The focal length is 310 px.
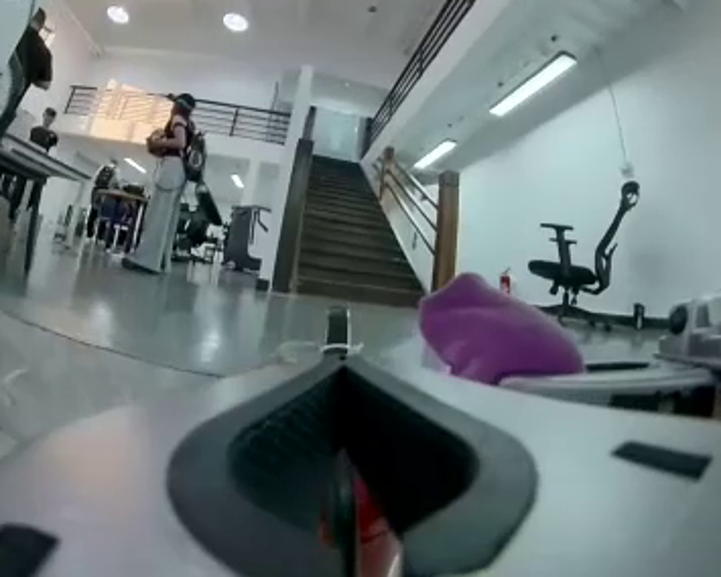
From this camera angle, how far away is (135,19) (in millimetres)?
4164

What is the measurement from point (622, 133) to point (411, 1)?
4.997 meters

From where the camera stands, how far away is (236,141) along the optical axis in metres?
5.389

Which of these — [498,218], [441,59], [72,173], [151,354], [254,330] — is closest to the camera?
[151,354]

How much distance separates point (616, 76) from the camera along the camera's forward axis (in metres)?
1.850

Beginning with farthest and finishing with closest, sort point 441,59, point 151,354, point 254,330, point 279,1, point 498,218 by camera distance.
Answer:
point 279,1
point 498,218
point 441,59
point 254,330
point 151,354

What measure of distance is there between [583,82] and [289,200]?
121.60 inches

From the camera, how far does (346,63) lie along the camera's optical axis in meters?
5.663

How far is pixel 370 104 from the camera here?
21.676 ft

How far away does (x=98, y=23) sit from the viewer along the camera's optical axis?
145.89 inches

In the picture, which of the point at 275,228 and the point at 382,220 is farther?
the point at 382,220

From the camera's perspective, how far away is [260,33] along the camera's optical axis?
16.525 ft

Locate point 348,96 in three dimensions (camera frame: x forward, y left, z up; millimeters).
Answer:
(6402, 263, 4600)

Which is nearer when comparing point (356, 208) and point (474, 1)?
point (474, 1)

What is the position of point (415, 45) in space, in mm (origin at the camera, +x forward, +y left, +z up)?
(5530, -1364, 5462)

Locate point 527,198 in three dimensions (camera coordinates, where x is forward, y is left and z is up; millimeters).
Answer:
(3200, -1939, 960)

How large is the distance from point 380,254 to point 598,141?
237.8 centimetres

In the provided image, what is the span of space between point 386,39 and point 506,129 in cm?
425.8

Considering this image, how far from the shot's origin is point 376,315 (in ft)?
6.099

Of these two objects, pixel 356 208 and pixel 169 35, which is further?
pixel 169 35

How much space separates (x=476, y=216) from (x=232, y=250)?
3546mm

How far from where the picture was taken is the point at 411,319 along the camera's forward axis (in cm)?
186.3

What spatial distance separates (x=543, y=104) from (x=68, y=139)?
29.319 feet
